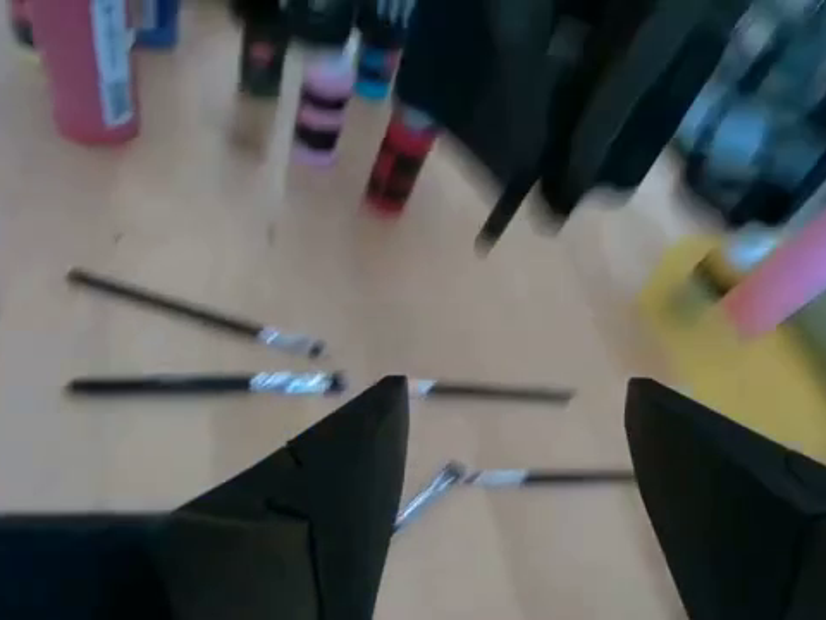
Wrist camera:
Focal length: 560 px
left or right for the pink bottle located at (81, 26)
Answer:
Left
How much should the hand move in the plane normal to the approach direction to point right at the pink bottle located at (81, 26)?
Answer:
224 mm to the left, then 92 mm up
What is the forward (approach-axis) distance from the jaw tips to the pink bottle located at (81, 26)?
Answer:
Around 241 mm
